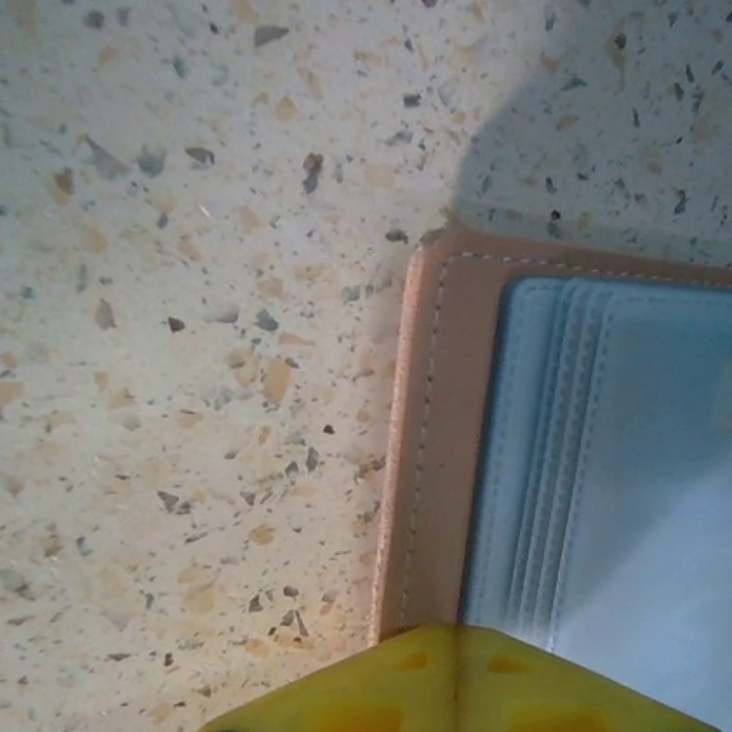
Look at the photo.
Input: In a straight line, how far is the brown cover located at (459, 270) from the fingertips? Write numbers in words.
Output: Five centimetres.
